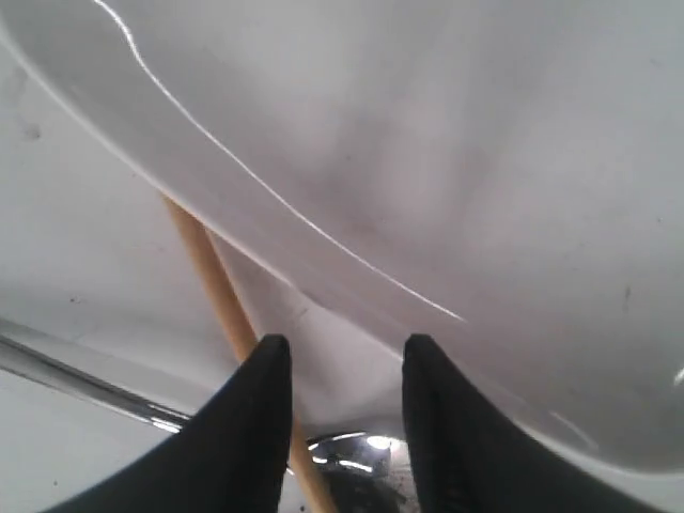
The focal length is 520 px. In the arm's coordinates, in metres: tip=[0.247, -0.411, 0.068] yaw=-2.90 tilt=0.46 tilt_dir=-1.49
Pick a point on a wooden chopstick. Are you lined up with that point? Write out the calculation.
Wooden chopstick: pixel (208, 273)
Spot straight below the gripper: (336, 353)
Offset right in the picture ≈ -0.036 m
Offset up in the picture ≈ 0.023 m
Picture right, in the arm's axes = (cos(yaw), sin(yaw)) = (cos(-2.90), sin(-2.90)) = (-0.971, -0.239)
Picture up, in the arm's axes = (-sin(yaw), cos(yaw)) = (0.239, -0.971)
Move = offset right * picture right + offset up * picture up = -0.036 * (-0.971, -0.239) + 0.023 * (0.239, -0.971) = (0.040, -0.014) m
New position = tip + move = (0.247, -0.411) + (0.040, -0.014) = (0.287, -0.425) m
Distance to move = sqrt(0.040^2 + (-0.014)^2) = 0.042 m
Lined up (within 0.02 m)? 0.042 >= 0.02, so no
